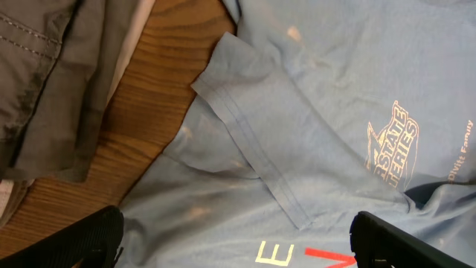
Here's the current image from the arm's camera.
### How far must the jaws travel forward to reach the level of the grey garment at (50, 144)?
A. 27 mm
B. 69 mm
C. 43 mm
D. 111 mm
C.

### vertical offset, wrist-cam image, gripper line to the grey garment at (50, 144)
10 mm up.

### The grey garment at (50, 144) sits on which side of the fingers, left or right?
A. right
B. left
B.

